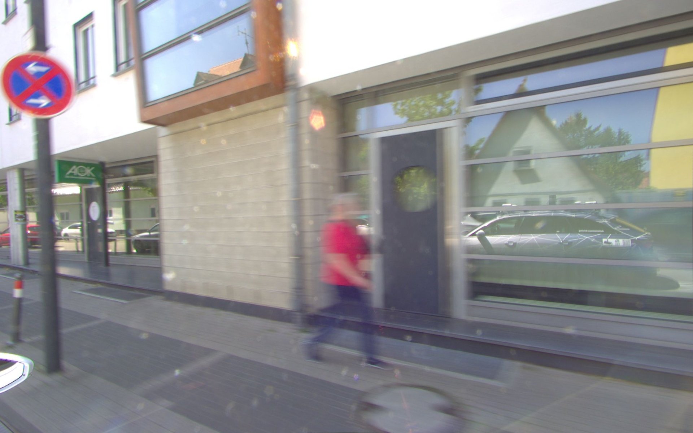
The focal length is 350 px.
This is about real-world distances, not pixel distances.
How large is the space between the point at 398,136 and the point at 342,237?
1.82 m

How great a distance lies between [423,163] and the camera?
4330mm

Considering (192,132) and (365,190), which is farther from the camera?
(192,132)

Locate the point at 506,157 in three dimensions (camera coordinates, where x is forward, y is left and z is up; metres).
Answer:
(3.88, -1.75, 0.69)

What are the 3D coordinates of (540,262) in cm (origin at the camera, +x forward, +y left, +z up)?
(377, -206, -41)

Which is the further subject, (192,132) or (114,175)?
(114,175)

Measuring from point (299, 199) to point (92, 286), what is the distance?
231 inches

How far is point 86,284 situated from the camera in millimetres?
7796

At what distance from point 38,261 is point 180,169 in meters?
8.65

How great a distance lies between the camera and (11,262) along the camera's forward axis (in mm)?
11123

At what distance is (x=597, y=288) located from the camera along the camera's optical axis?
3.68 metres

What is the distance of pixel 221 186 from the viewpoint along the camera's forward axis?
5453 millimetres

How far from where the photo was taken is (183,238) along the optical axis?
6038mm

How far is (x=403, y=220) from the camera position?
14.7ft

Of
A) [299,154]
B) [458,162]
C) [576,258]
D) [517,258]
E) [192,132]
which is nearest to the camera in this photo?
[576,258]

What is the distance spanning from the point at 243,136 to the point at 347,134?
59.9 inches

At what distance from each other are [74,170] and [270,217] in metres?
7.57

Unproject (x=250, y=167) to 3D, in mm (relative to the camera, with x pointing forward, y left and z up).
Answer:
(5095, 1383, 763)

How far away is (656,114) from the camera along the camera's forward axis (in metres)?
3.38

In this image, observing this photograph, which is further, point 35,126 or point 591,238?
point 35,126

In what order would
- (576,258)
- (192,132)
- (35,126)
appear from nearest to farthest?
(576,258)
(192,132)
(35,126)

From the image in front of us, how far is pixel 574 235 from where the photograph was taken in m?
3.77

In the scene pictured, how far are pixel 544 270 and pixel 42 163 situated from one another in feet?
44.7
